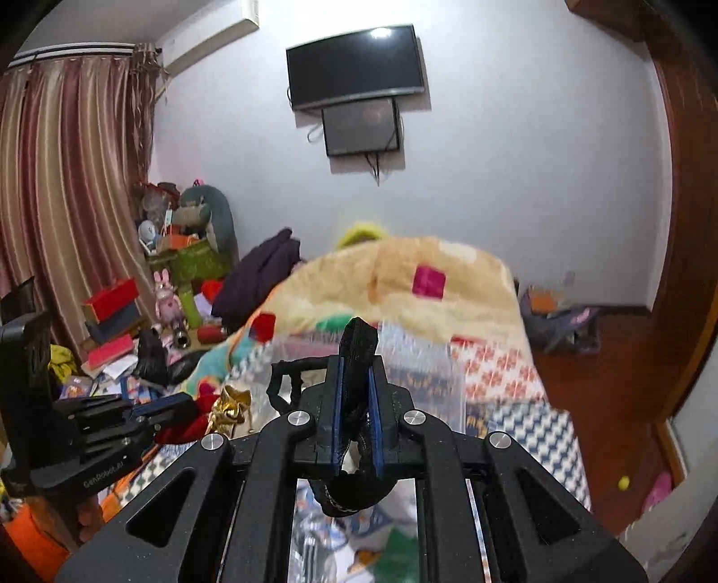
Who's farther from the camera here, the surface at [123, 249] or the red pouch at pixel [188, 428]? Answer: surface at [123, 249]
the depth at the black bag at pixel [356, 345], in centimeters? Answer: 12.0
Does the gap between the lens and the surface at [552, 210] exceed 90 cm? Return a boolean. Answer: True
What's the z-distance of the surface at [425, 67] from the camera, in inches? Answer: 41.2
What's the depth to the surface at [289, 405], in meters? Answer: 0.167
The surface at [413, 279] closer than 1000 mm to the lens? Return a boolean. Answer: True
